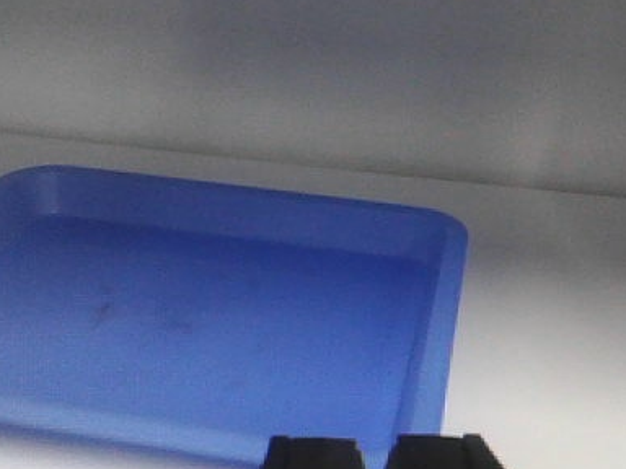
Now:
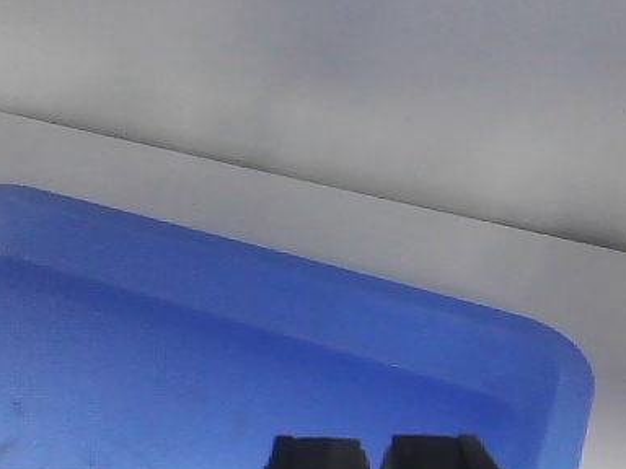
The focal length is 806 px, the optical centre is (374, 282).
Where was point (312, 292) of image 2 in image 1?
[279, 209]
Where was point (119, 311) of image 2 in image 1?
[148, 238]
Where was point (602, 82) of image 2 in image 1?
[447, 66]
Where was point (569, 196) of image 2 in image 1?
[436, 147]
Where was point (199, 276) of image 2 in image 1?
[199, 209]
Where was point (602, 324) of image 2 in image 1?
[467, 221]
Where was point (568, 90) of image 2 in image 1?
[426, 74]
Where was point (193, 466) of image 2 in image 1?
[229, 305]
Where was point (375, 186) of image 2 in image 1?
[299, 157]
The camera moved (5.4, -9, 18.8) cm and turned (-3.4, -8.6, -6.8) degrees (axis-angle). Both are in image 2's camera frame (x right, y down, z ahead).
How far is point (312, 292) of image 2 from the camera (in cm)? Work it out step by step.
Same point in image 1: (279, 209)
Lens distortion: small
Corrected for the turn = (279, 209) rotated by (3.4, 8.6, 6.8) degrees = (412, 157)
Disparity in y = 157 - 292 = -135 px
Pixels from centre = 157 - 282 = -125 px
Depth = (focal length × move down - pixels from centre × move ahead) / disparity = (806 × (-9) - (-125) × 18.8) / (-135) = (-7254 - (-2350)) / (-135) = -4904 / (-135) = 36.3 cm
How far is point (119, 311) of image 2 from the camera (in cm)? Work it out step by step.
Same point in image 1: (148, 238)
Lens distortion: small
Corrected for the turn = (148, 238) rotated by (3.4, 8.6, 6.8) degrees = (282, 173)
Disparity in x = 282 - 119 = 163 px
Pixels from centre = 282 - 374 = -92 px
Depth = (focal length × move right - pixels from centre × move ahead) / disparity = (806 × 5.4 - (-92) × 18.8) / 163 = (4352.4 - (-1729.6)) / 163 = 6082 / 163 = 37.3 cm
